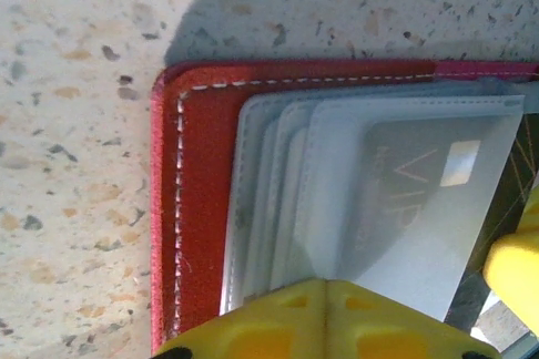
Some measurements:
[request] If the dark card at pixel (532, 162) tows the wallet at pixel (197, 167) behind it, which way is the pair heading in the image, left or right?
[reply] right
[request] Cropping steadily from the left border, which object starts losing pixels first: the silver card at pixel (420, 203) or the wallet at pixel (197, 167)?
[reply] the wallet
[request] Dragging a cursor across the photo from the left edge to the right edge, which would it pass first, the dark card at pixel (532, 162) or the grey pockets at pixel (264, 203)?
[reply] the grey pockets
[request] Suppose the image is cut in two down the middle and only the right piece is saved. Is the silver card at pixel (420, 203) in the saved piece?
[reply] yes
